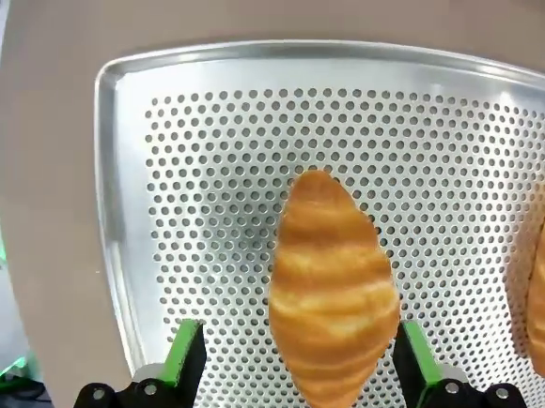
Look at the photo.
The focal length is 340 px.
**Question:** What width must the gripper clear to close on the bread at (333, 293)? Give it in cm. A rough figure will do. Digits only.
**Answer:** 6

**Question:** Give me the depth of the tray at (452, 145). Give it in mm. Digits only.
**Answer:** 183

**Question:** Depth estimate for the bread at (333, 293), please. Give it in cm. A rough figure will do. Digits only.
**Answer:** 15

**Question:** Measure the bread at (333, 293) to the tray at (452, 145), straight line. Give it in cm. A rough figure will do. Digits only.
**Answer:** 11

